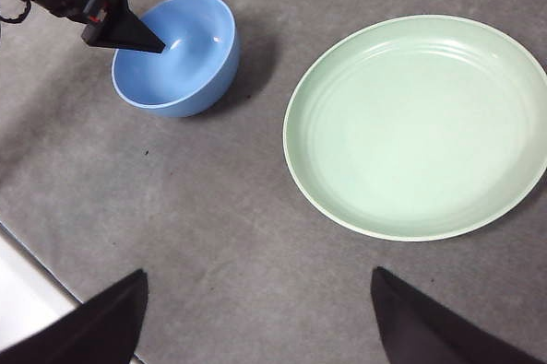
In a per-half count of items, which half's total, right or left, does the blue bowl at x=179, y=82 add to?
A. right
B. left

B.

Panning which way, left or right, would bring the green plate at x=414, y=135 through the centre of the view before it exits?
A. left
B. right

B.

